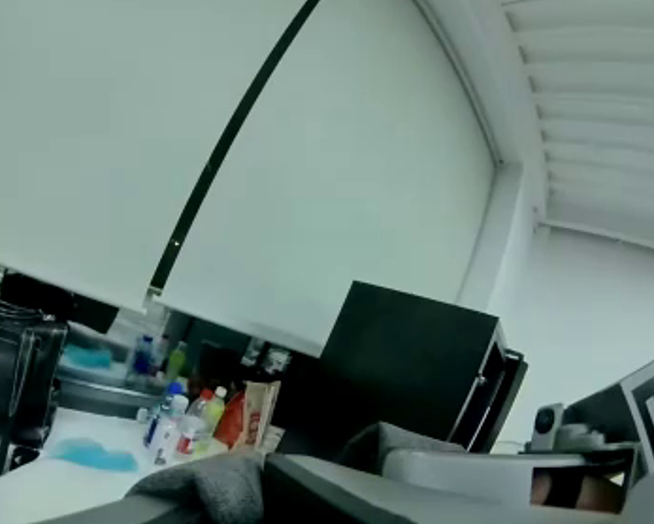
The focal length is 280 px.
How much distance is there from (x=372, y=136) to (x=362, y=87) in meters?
0.179

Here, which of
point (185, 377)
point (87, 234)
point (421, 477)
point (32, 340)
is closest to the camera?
point (421, 477)

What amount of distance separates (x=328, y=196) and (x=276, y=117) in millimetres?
295

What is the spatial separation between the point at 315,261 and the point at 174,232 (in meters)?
0.461

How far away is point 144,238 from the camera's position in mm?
564

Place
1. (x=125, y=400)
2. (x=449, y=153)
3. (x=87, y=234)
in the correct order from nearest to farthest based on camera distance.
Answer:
1. (x=87, y=234)
2. (x=125, y=400)
3. (x=449, y=153)

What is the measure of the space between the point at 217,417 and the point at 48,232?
2.140ft

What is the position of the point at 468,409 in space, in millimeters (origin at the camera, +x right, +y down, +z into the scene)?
(404, 382, 699)

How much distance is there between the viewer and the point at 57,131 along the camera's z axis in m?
0.410

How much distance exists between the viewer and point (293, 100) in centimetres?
80.6

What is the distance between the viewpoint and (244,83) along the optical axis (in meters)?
0.695

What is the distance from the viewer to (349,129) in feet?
3.204

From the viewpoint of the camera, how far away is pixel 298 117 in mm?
827

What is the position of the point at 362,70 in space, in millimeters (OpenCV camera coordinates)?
(152, -696, 994)

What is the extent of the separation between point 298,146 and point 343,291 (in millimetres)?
522

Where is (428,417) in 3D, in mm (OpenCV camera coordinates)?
(199, 275, 475)

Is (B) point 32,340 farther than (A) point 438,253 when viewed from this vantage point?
No

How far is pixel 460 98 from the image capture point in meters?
1.580

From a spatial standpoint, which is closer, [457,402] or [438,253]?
[457,402]

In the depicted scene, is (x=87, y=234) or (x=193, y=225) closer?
(x=87, y=234)

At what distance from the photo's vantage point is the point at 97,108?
462 mm

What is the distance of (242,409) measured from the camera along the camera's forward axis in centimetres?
77.2

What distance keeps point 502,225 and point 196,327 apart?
2040 millimetres
